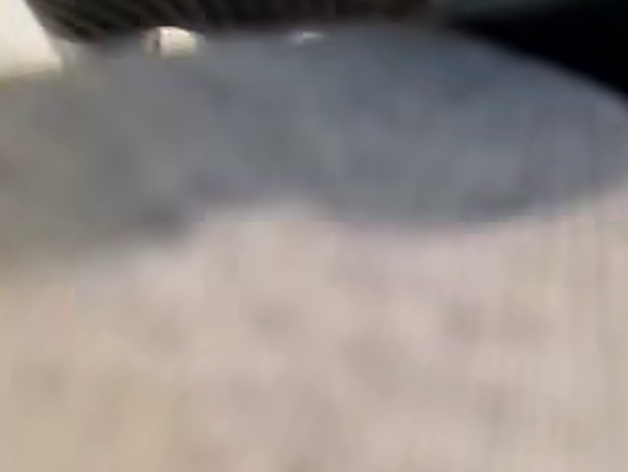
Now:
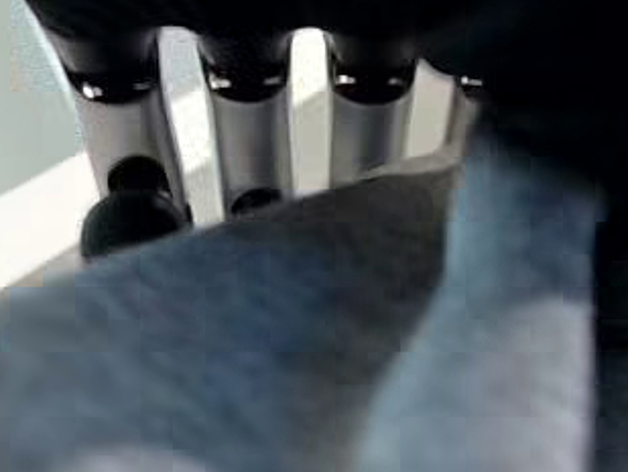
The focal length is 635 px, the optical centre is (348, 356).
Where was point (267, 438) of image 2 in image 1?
moved
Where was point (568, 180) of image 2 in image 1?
moved
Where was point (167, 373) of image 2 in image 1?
moved
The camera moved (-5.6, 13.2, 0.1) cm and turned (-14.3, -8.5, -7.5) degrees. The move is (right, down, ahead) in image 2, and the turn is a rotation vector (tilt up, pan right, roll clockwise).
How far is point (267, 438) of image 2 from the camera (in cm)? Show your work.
Same point in image 1: it moved, so can't triangulate
Depth ≈ 6.3 cm
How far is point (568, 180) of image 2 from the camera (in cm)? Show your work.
Same point in image 1: it moved, so can't triangulate
Depth ≈ 7.8 cm
